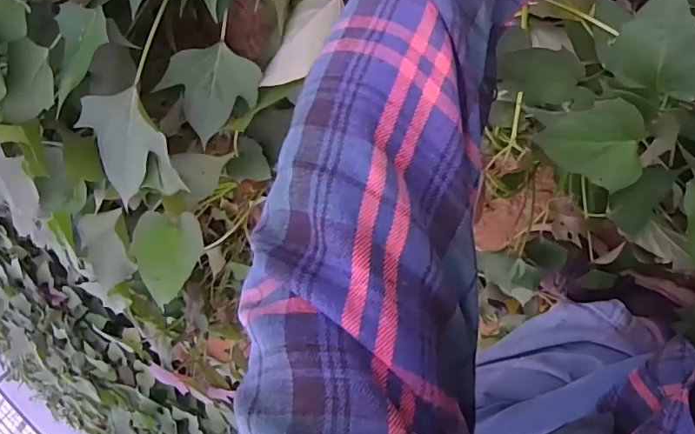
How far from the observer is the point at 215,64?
0.449 meters

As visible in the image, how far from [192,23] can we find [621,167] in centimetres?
54.6

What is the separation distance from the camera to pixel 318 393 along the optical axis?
0.178 meters

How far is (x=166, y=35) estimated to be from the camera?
60.0 cm

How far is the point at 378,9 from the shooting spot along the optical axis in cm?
23.4

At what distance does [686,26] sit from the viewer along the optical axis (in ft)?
0.753

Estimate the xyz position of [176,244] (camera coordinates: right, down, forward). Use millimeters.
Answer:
(-158, 24, 472)

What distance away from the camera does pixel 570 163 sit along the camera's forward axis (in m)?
0.275

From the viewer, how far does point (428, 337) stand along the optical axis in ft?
0.651

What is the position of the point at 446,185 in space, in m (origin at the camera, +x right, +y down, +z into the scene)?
(0.042, -0.013, 0.226)

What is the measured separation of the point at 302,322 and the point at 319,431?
40 mm

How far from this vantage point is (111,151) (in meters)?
0.464

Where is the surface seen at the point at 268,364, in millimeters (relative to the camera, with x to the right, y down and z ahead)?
(-31, 53, 192)

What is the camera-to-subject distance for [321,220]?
8.00 inches
